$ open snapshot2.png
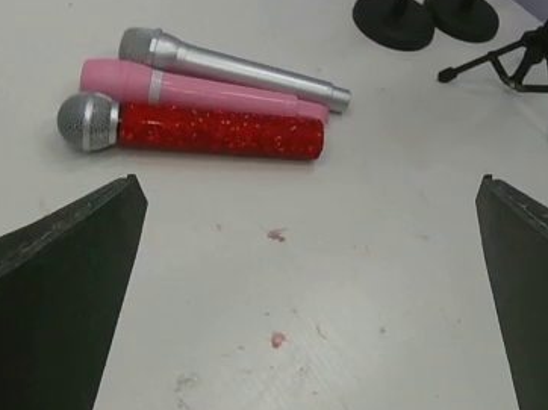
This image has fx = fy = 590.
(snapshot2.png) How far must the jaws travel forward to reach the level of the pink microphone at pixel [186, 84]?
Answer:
30.2 cm
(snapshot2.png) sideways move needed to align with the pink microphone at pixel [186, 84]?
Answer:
Left by 13.2 cm
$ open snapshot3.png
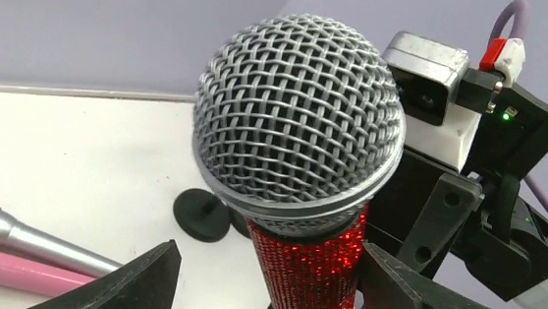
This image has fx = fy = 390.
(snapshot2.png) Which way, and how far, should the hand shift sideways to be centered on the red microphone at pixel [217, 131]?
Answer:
Left by 9.8 cm
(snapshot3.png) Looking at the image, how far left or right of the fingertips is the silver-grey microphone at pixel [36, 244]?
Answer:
Left by 29.3 cm
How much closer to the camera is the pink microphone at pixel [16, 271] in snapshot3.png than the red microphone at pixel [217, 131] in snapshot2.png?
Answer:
10.1 cm
